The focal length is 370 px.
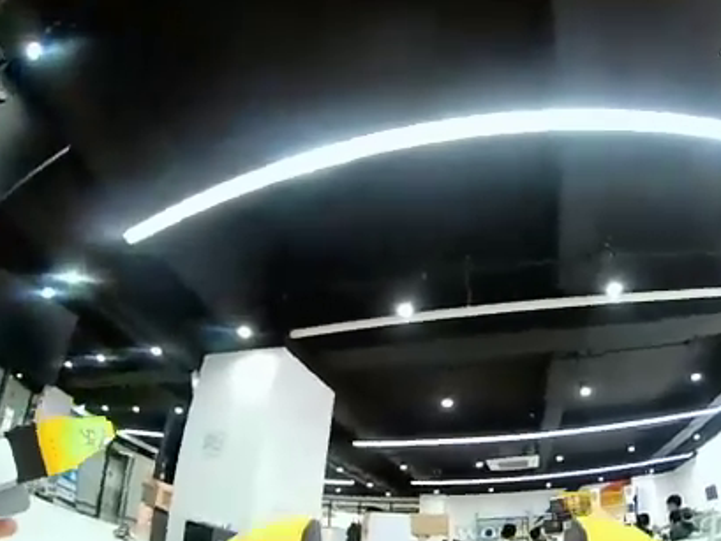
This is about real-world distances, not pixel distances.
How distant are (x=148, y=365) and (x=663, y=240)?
232.93 inches

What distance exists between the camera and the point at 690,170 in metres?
1.812

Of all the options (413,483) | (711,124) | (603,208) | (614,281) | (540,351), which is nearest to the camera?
(711,124)

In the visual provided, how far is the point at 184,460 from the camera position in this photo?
2.821 m

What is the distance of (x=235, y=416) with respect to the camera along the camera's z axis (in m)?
2.981

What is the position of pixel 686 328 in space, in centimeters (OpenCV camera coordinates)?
(328.0, 44.0, 270.0)

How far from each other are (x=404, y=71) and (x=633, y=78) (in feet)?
4.399

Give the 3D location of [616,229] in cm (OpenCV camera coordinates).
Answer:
(193.2, -40.4, 239.9)

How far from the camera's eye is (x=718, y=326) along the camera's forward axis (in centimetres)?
254.2

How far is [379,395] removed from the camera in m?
4.785

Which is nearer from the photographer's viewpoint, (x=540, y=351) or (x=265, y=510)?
(x=265, y=510)

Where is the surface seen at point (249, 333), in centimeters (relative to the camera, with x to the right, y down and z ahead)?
(-106.1, 55.4, 338.9)

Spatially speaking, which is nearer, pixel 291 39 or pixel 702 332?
pixel 291 39

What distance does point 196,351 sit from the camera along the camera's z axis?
13.074ft

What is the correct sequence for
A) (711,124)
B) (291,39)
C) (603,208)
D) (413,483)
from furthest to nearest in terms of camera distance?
(413,483) → (603,208) → (291,39) → (711,124)

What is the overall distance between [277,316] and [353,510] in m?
3.227

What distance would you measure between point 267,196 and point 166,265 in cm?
143.2

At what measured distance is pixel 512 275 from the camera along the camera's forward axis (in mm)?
2996

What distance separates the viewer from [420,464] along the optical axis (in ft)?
16.803

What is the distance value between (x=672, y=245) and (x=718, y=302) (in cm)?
104.4

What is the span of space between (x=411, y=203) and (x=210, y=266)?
6.463 feet

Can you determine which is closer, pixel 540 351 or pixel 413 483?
pixel 540 351

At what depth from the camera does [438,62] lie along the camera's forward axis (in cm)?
187.7
